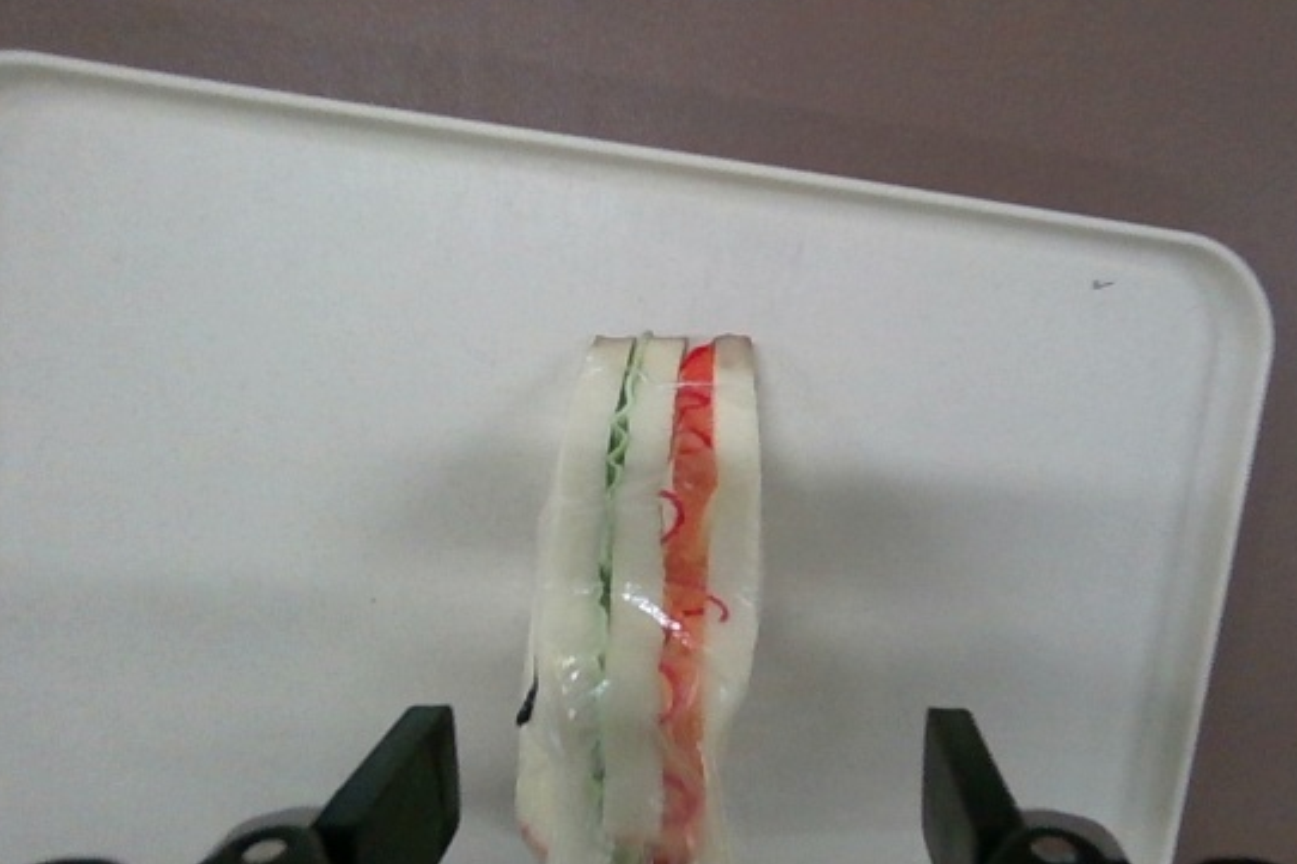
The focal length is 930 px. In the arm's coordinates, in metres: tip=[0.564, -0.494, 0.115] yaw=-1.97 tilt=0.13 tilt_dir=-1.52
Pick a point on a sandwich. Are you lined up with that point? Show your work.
Sandwich: pixel (644, 642)
Going straight down, the gripper lands at: (688, 667)
Error right in the image ≈ -0.010 m
Error up in the image ≈ 0.005 m
Image right, in the arm's axes = (cos(yaw), sin(yaw)) = (cos(-1.97), sin(-1.97)) = (-0.389, -0.921)
Image up, in the arm's axes = (-sin(yaw), cos(yaw)) = (0.921, -0.389)
Move = error right × image right + error up × image up = -0.010 × (-0.389, -0.921) + 0.005 × (0.921, -0.389) = (0.008, 0.007) m
New position = tip + move = (0.564, -0.494) + (0.008, 0.007) = (0.572, -0.487) m
Distance to move = √(0.008² + 0.007²) = 0.011 m
Lined up (within 0.02 m)? 0.011 < 0.02, so yes
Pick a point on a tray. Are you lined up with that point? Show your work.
Tray: pixel (259, 353)
Going straight down, the gripper lands at: (688, 667)
Error right in the image ≈ -0.113 m
Error up in the image ≈ 0.066 m
Image right, in the arm's axes = (cos(yaw), sin(yaw)) = (cos(-1.97), sin(-1.97)) = (-0.389, -0.921)
Image up, in the arm's axes = (-sin(yaw), cos(yaw)) = (0.921, -0.389)
Move = error right × image right + error up × image up = -0.113 × (-0.389, -0.921) + 0.066 × (0.921, -0.389) = (0.105, 0.078) m
New position = tip + move = (0.564, -0.494) + (0.105, 0.078) = (0.669, -0.416) m
Distance to move = √(0.105² + 0.078²) = 0.131 m
Lined up (within 0.02 m)? 0.131 ≥ 0.02, so no
